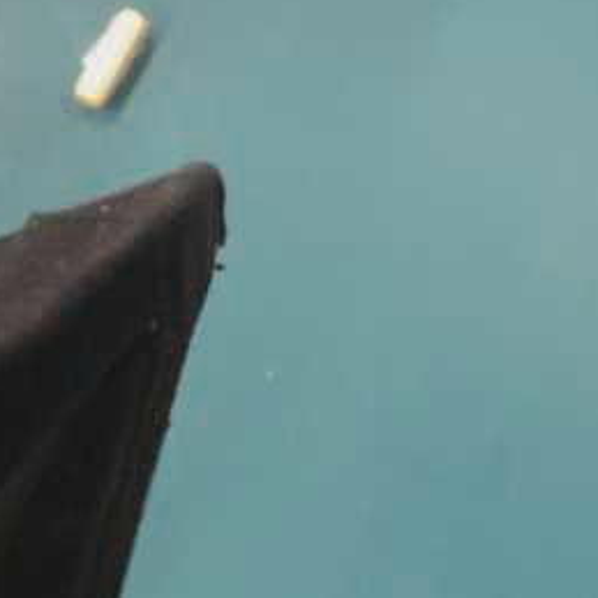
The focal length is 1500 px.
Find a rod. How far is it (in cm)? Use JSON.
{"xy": [109, 58], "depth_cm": 36.0}
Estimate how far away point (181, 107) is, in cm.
36.8
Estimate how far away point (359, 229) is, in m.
0.370
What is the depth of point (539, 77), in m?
0.396
